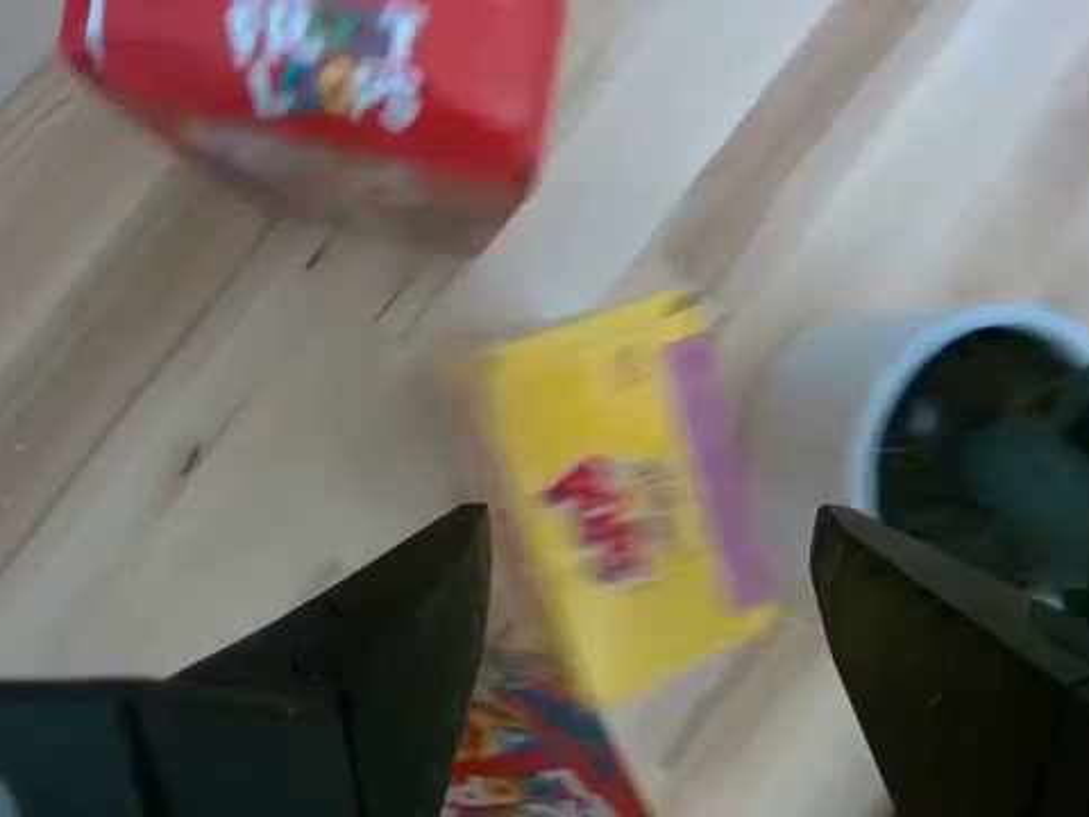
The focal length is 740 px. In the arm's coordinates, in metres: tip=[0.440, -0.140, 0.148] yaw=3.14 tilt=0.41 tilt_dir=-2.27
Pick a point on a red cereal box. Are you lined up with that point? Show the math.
Red cereal box: at (359, 105)
Spot straight below the gripper: (502, 447)
Gap right in the picture ≈ -0.043 m
Gap up in the picture ≈ 0.066 m
Picture right, in the arm's axes = (cos(yaw), sin(yaw)) = (cos(3.14), sin(3.14)) = (-1.000, 0.002)
Picture up, in the arm's axes = (-sin(yaw), cos(yaw)) = (-0.002, -1.000)
Move = gap right · picture right + gap up · picture up = -0.043 · (-1.000, 0.002) + 0.066 · (-0.002, -1.000) = (0.043, -0.066) m
Target = tip + move = (0.440, -0.140) + (0.043, -0.066) = (0.483, -0.206) m
Distance to move = √(0.043² + (-0.066)²) = 0.079 m
Lined up (within 0.02 m)? 0.079 ≥ 0.02, so no
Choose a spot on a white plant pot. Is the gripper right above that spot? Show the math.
White plant pot: at (842, 371)
Spot straight below the gripper: (502, 447)
Gap right in the picture ≈ 0.093 m
Gap up in the picture ≈ 0.025 m
Picture right, in the arm's axes = (cos(yaw), sin(yaw)) = (cos(3.14), sin(3.14)) = (-1.000, 0.002)
Picture up, in the arm's axes = (-sin(yaw), cos(yaw)) = (-0.002, -1.000)
Move = gap right · picture right + gap up · picture up = 0.093 · (-1.000, 0.002) + 0.025 · (-0.002, -1.000) = (-0.093, -0.025) m
Target = tip + move = (0.440, -0.140) + (-0.093, -0.025) = (0.347, -0.165) m
Distance to move = √((-0.093)² + (-0.025)²) = 0.096 m
Lined up (within 0.02 m)? 0.096 ≥ 0.02, so no
